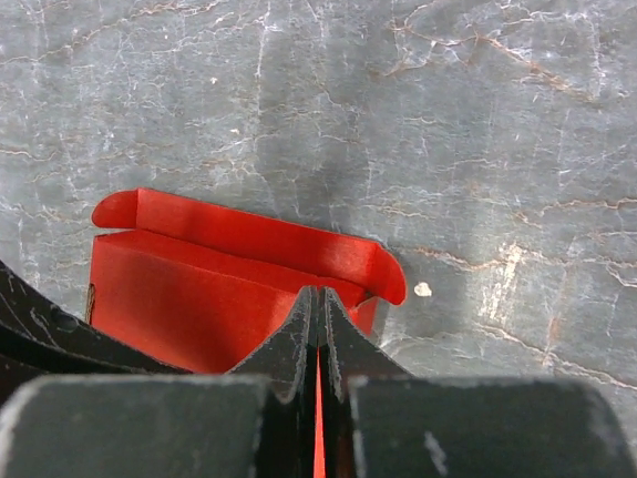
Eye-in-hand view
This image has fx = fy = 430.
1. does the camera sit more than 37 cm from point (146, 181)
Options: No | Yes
No
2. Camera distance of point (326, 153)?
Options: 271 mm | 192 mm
192 mm
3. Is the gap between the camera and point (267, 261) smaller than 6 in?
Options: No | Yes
No
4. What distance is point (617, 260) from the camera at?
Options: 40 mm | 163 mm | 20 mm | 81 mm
163 mm
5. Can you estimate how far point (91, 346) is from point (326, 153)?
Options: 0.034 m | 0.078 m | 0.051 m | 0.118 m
0.118 m
